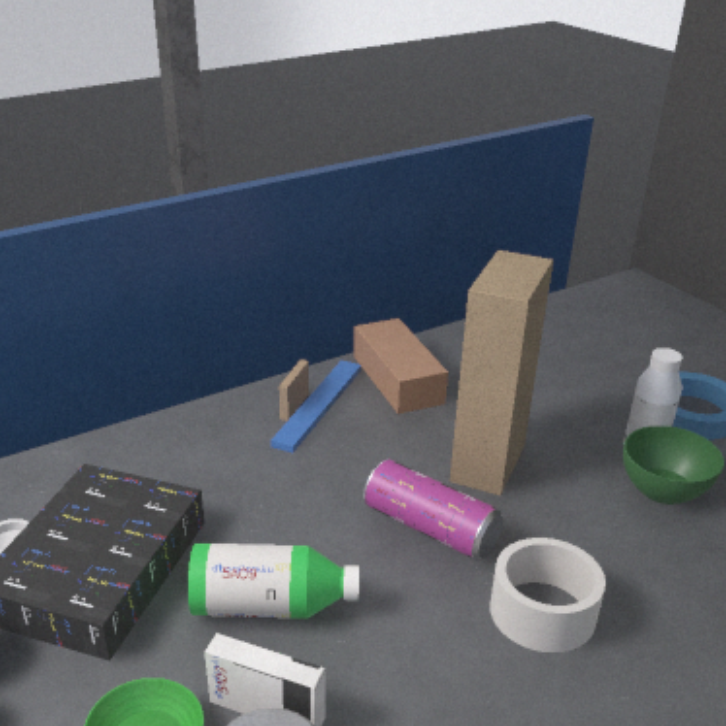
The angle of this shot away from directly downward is 59°.
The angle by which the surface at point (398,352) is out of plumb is 90°.
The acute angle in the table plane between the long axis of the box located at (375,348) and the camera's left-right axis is 68°.
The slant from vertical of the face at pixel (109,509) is 90°.
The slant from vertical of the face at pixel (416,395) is 0°.
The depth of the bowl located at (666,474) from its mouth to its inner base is 43 mm.
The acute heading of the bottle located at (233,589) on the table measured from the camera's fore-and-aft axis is 89°.
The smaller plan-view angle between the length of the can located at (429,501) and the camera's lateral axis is 37°.
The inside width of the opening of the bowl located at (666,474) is 94 mm.
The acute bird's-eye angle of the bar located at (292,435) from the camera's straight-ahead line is 22°.
